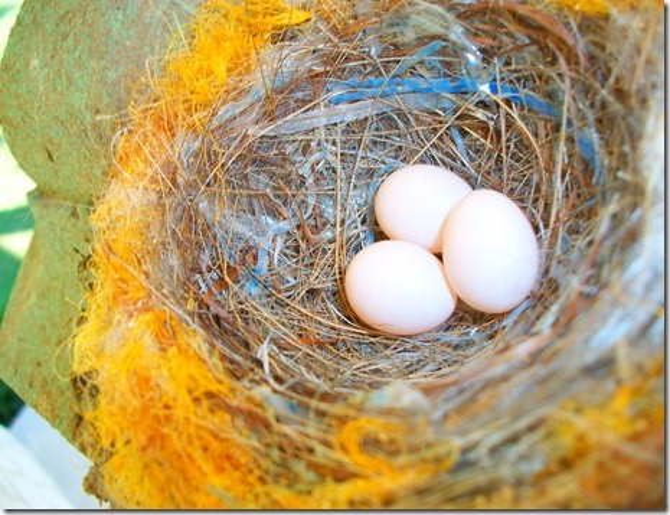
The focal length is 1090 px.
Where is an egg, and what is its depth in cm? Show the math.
Position in the image: (490, 251)
Opposite edges: (477, 191), (502, 312)
Span in pixels = sqrt((502 - 477)^2 + (312 - 191)^2) = 124 px
Real span ≈ 1.8 cm
Distance from the camera = focal length * real span / span in pixels = 1090 * 1.8 / 124 = 15.8 cm
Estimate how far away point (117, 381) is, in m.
0.15
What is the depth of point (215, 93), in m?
0.18
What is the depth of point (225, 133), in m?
0.18
